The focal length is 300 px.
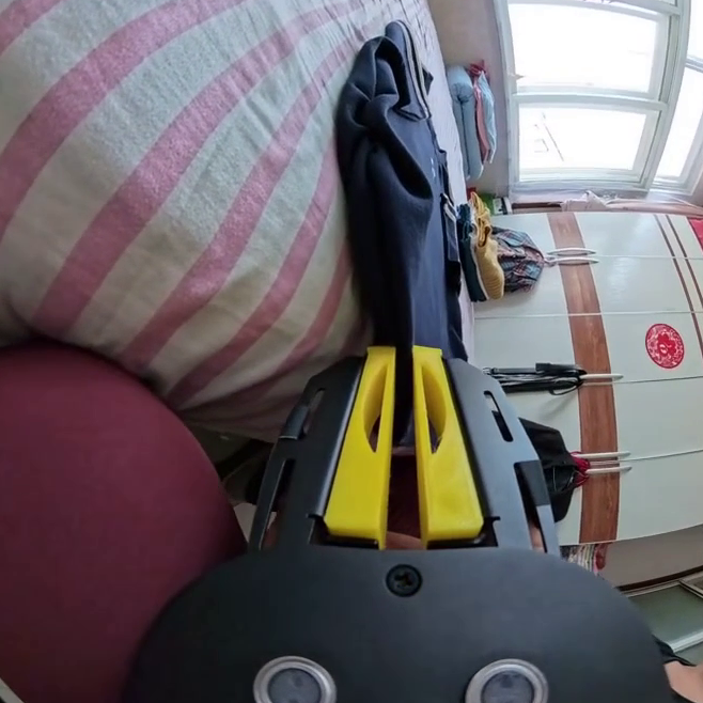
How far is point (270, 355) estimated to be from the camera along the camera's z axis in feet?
0.700

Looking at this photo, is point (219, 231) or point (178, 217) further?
point (219, 231)

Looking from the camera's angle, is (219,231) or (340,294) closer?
(219,231)

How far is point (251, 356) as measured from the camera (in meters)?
0.203

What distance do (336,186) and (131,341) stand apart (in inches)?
7.45

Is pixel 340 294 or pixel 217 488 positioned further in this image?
pixel 340 294

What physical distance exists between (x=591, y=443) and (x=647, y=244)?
2.421 m

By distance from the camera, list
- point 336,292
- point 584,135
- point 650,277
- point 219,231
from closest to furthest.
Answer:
point 219,231, point 336,292, point 650,277, point 584,135

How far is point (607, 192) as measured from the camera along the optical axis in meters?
2.751

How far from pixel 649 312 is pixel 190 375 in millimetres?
3546

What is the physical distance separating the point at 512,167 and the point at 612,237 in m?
1.465

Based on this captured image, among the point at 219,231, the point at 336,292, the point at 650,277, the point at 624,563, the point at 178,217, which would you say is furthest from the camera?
the point at 650,277

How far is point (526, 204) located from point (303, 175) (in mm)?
4146

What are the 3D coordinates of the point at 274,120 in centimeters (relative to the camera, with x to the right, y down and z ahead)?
(-5.5, -14.7, 15.8)

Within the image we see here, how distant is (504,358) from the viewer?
257.1 centimetres

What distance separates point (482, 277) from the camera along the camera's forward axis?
154.5 cm

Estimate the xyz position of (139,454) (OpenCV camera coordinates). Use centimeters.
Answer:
(-9.4, 4.4, 11.0)

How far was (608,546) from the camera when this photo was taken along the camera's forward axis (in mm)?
1755

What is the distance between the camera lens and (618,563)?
5.448 feet

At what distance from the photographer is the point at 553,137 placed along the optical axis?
8.584 feet

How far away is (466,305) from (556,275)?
201.5cm

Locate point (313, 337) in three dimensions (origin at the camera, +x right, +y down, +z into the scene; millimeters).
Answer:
(-29, -11, 232)

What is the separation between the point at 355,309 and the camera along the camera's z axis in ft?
0.885
